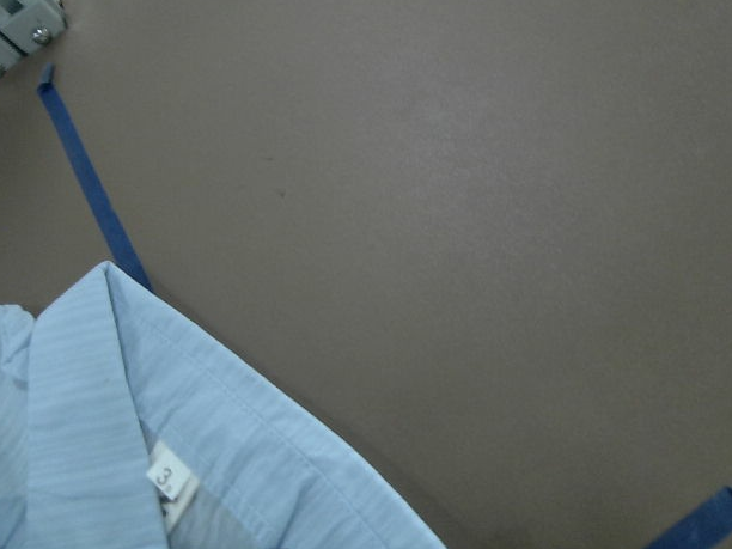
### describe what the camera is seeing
A light blue collared garment with a white tag lies at the lower left of a plain brown surface, with strips of blue tape on the surface and a bit of grey hardware in the top left corner.

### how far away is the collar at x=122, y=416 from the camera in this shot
8.7 inches

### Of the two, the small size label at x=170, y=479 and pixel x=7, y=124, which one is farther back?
pixel x=7, y=124

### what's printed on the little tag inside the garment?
The number 3

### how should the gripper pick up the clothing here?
Pinch a fold of the fabric gently and lift slowly, without pulling on the tag.

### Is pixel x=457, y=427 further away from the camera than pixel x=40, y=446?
no

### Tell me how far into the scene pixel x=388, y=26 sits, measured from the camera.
10.3 inches

